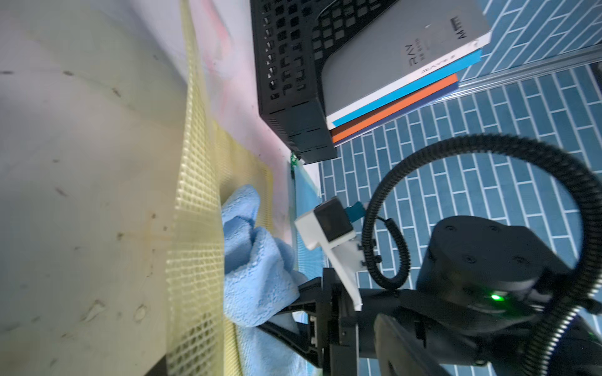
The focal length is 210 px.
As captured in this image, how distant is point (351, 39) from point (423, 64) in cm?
13.6

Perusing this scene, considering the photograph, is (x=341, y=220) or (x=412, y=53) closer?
(x=341, y=220)

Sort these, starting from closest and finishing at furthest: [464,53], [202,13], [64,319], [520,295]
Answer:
[64,319]
[520,295]
[202,13]
[464,53]

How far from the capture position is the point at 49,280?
0.086 meters

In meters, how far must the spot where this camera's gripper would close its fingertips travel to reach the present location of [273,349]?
0.139

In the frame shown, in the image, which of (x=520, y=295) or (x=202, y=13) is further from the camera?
(x=202, y=13)

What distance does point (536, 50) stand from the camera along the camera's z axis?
601 millimetres

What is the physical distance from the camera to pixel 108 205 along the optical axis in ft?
0.356

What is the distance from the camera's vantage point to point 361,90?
1.123ft

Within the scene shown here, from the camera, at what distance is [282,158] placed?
1.254 ft

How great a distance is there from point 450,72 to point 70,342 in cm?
45.0

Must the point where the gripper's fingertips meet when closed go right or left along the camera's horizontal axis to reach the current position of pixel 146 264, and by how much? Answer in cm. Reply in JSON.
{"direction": "left", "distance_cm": 8.7}

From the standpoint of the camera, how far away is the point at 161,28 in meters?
0.154

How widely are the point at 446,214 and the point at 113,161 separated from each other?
816 millimetres

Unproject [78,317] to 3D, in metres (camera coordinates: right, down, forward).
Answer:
(-0.095, 0.048, 0.093)

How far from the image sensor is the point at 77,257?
9.5 centimetres

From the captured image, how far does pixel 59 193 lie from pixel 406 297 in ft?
0.746

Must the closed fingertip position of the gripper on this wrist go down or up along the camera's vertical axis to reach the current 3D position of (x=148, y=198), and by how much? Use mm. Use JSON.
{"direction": "up", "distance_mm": 52}

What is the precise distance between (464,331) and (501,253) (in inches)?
2.23

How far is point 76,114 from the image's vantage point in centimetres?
10.1

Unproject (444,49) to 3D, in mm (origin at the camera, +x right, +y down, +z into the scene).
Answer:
(200, -190, 281)

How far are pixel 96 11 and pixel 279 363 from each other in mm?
275

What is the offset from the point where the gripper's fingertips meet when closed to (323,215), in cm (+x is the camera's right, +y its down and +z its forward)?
(2.5, -3.9, 9.2)

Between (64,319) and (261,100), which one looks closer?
(64,319)

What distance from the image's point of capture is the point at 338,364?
17.0 centimetres

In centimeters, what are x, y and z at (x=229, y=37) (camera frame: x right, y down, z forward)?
(-7.7, -18.3, 25.2)

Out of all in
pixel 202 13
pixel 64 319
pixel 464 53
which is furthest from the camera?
pixel 464 53
